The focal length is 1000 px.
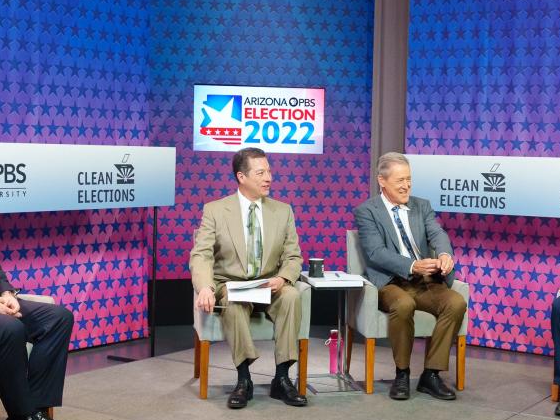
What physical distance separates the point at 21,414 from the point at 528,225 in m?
3.70

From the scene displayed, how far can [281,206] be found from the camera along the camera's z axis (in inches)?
217

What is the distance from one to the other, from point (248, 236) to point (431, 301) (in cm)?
105

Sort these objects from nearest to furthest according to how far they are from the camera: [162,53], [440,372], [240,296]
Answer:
[240,296] → [440,372] → [162,53]

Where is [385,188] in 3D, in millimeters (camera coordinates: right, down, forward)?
(599, -121, 5633)

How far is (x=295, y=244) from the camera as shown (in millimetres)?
5469

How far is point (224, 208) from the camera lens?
5364mm

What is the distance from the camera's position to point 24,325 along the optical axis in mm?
4354

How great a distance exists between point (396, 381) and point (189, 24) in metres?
3.31

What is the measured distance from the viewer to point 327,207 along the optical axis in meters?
7.53

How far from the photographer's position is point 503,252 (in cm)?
677

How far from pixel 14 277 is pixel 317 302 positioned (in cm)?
262

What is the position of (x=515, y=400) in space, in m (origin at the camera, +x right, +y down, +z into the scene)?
(1.26, 1.02, 5.27)

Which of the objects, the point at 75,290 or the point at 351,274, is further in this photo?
the point at 75,290

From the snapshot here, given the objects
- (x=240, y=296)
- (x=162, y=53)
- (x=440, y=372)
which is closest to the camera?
(x=240, y=296)

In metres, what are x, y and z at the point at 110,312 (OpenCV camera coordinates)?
(-1.16, 0.70, 6.88)

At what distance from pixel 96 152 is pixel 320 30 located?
217 cm

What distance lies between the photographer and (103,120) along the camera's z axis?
6723 millimetres

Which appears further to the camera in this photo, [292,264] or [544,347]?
[544,347]

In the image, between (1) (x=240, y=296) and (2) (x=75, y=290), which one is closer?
(1) (x=240, y=296)

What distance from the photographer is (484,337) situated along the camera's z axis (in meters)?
6.86

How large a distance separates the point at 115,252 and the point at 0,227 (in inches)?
37.2

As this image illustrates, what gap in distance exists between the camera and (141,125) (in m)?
7.02
